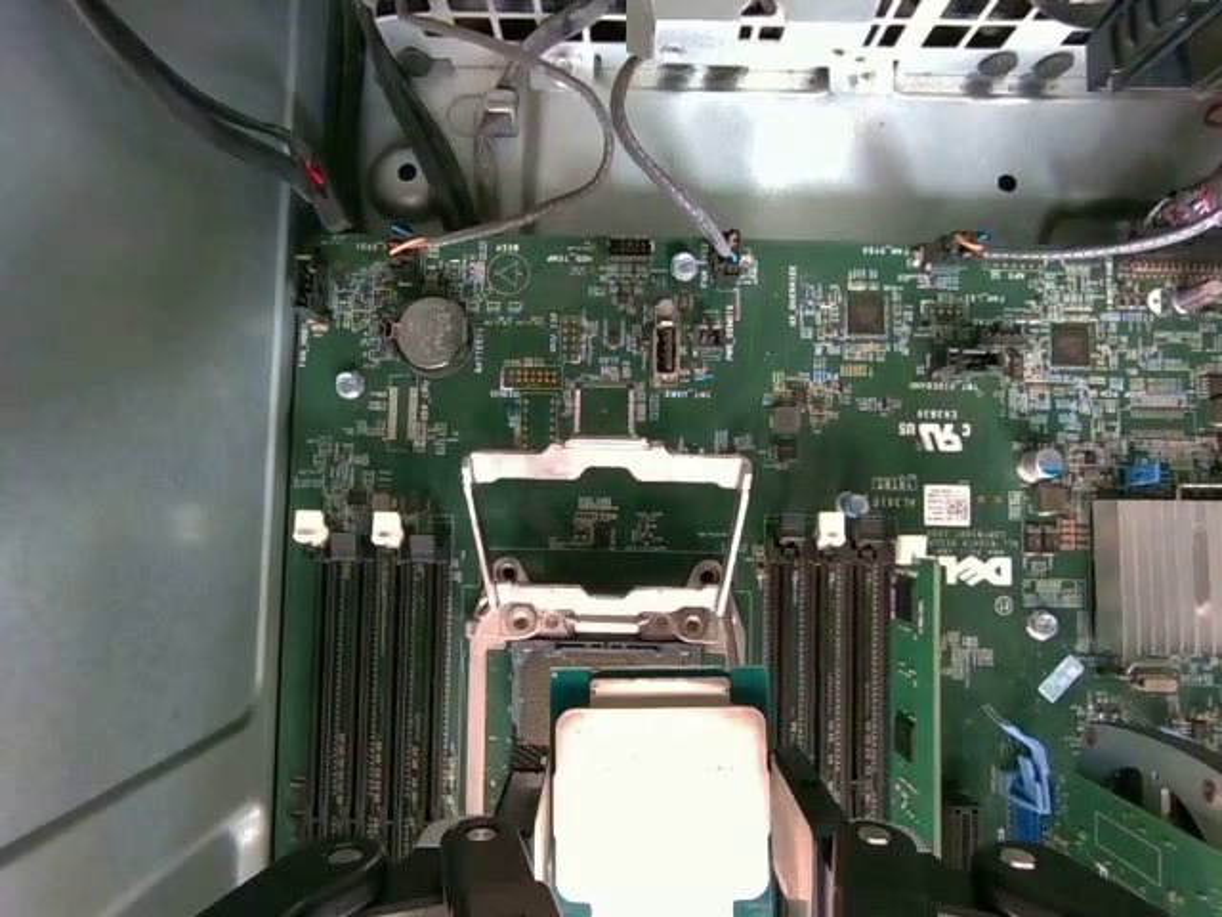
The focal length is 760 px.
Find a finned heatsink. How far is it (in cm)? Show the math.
Pixel: (1156, 575)
Endpoints: (1157, 501), (1157, 656)
Size in pixels = 656 - 501 = 155 px
Physical size ~ 4.1 cm
Depth = focal length * physical size / size in pixels = 760 * 4.1 / 155 = 20.1 cm
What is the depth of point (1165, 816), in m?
0.155
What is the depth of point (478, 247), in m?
0.218
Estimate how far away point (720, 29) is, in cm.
13.7
